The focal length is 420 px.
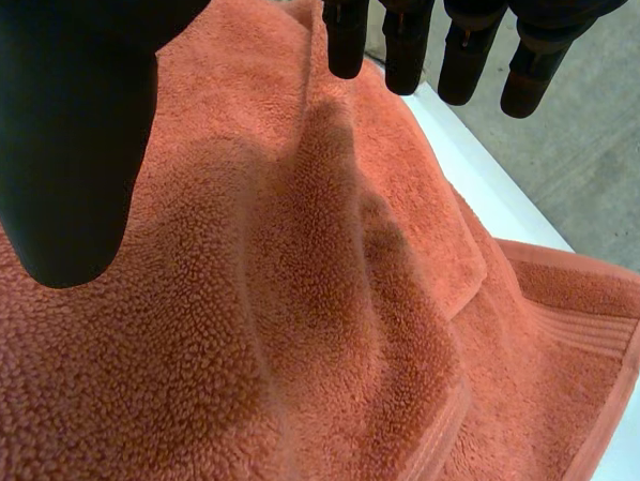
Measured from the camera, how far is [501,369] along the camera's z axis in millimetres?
244

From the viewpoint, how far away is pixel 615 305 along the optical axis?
277 mm

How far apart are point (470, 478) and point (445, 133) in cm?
48.5

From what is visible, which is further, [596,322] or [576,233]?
[576,233]

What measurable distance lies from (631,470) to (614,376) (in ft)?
0.26

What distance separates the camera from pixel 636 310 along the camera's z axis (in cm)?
26.8

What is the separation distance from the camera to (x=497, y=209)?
47.9cm

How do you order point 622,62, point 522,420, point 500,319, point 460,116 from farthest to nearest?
1. point 460,116
2. point 622,62
3. point 500,319
4. point 522,420

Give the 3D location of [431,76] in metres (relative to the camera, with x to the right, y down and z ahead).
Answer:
(0.206, -0.301, 0.772)

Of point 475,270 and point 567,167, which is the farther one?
point 567,167

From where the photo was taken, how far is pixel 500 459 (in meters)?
0.19

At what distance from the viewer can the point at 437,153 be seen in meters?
0.48

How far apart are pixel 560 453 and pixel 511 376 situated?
4.9cm

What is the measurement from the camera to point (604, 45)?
0.59 meters

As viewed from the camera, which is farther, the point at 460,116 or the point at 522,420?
the point at 460,116

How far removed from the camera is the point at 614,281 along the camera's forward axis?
285mm

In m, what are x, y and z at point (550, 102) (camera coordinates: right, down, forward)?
(0.352, -0.211, 0.637)

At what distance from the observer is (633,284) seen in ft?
0.92

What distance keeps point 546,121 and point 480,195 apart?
274 mm

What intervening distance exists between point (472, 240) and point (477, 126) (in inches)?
19.99

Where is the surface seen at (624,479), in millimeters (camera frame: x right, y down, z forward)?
(187, 147, 254)

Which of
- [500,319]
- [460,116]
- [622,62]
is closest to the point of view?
[500,319]

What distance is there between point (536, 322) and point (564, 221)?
39.3 centimetres
